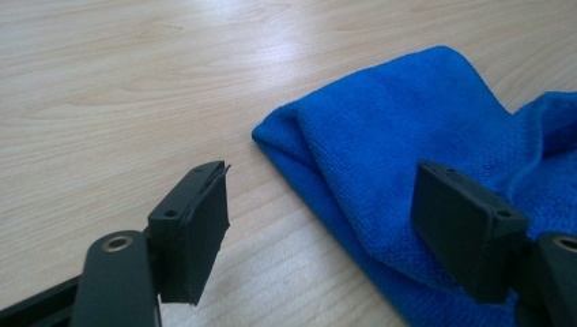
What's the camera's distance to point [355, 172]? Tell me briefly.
I'd estimate 13.5 cm.

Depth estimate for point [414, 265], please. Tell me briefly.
I'd say 9.4 cm.

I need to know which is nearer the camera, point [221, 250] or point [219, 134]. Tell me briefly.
Point [221, 250] is the nearer one.

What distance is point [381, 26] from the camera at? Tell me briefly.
It's 25.7 cm away.

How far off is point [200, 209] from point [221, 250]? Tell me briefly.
The distance is about 6.4 cm.

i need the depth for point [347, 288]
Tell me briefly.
I'd say 12.8 cm.

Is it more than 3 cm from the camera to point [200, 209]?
yes

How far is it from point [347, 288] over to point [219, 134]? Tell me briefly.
Around 10.5 cm, point to point.

